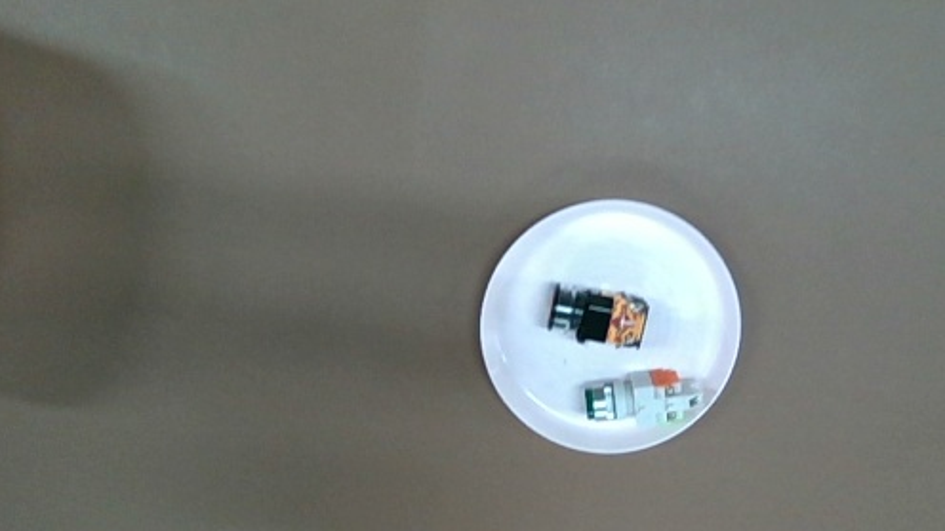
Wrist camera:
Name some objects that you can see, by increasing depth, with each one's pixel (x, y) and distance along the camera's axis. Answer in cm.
1. white plastic object: [658, 396]; 51.9 cm
2. white plate: [644, 250]; 52.2 cm

